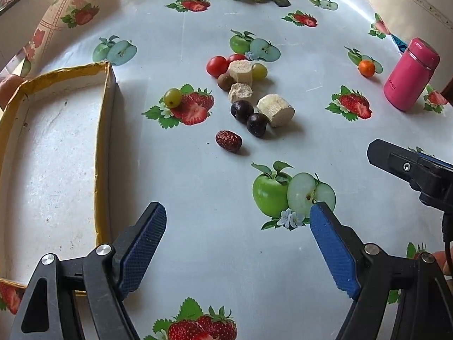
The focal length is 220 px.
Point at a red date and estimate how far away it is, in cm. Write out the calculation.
Position in the image: (229, 140)
Opposite edges: (216, 135), (241, 146)
Span in pixels = √((241 − 216)² + (146 − 135)²) = 27 px
Physical span ≈ 3.0 cm
Depth = focal length × physical span ÷ span in pixels = 220 × 3.0 ÷ 27 = 24.4 cm
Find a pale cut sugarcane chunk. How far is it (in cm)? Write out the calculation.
Position in the image: (276, 109)
Opposite edges: (266, 117), (286, 100)
Span in pixels = √((286 − 266)² + (117 − 100)²) = 26 px
Physical span ≈ 3.1 cm
Depth = focal length × physical span ÷ span in pixels = 220 × 3.1 ÷ 26 = 26.2 cm
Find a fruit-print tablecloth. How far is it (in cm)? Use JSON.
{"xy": [192, 183], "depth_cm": 22.0}
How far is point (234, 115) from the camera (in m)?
0.266
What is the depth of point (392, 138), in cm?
27.8
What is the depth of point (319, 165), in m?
0.243
